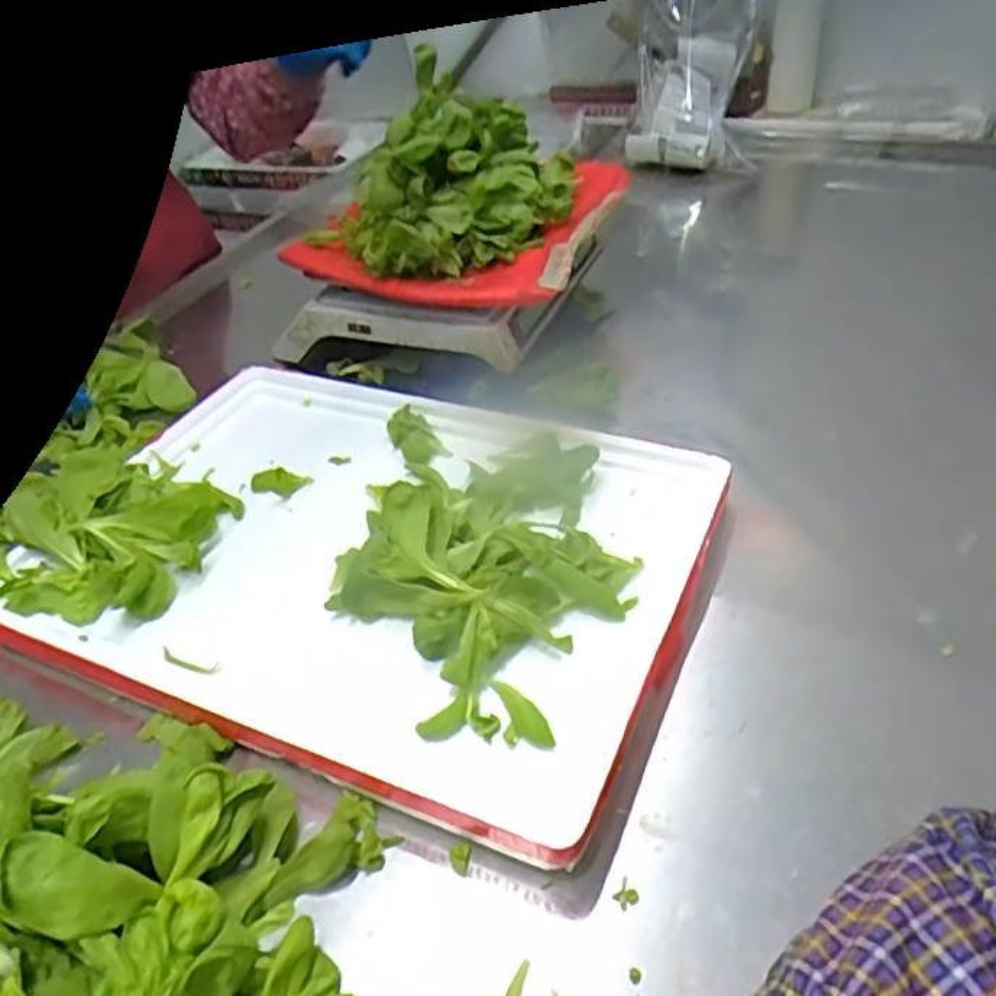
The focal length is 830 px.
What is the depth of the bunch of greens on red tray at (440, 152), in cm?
90.4
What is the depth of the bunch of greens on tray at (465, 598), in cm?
65.9
